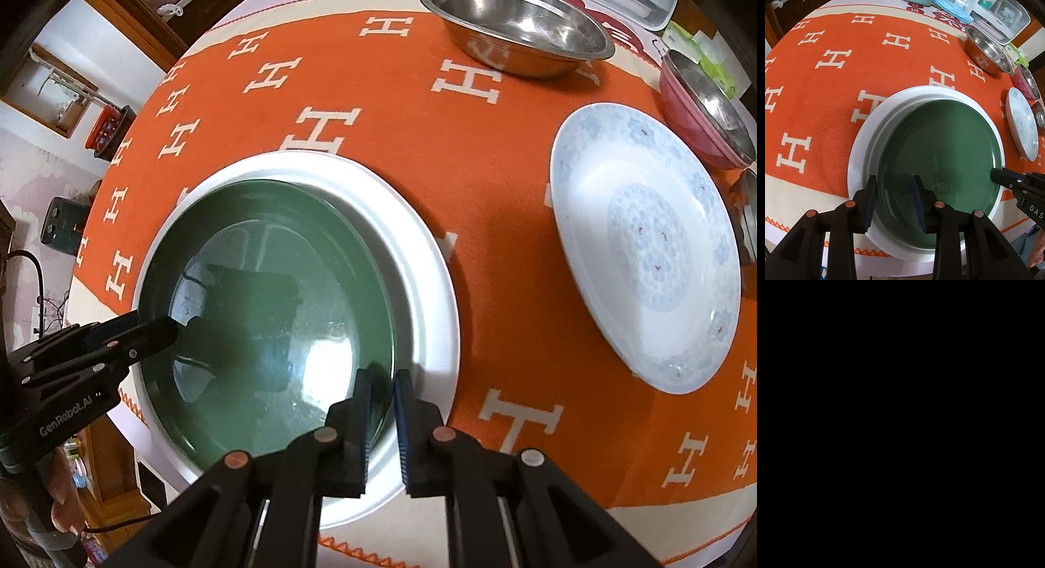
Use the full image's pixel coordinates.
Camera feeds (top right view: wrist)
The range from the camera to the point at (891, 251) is 4.2 in.
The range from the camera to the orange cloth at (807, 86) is 5.4 in.
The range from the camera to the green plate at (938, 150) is 5.2 in.
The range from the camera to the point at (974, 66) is 9.2 in.
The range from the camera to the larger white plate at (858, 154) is 4.7 in.
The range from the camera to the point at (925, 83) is 7.2 in.
